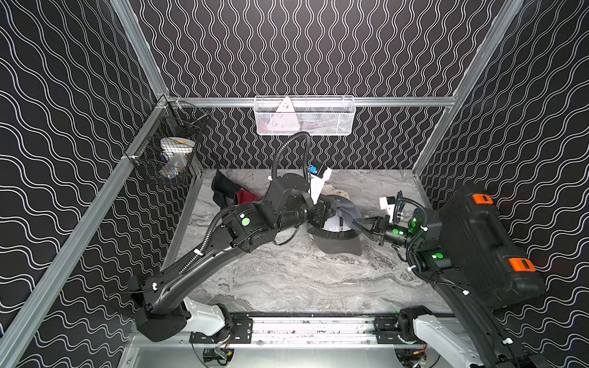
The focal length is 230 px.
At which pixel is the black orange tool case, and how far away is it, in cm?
(471, 221), 76.0 cm
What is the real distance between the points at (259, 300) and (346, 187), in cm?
66.9
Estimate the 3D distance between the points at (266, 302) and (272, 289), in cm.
4.9
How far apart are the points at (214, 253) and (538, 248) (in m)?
0.827
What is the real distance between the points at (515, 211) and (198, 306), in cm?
92.9
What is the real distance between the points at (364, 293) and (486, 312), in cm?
43.1
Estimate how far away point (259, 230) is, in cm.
41.1
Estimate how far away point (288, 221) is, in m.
0.468
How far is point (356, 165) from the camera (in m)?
1.257
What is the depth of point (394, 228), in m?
0.644
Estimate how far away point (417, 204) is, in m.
0.526
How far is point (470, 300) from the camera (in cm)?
47.3
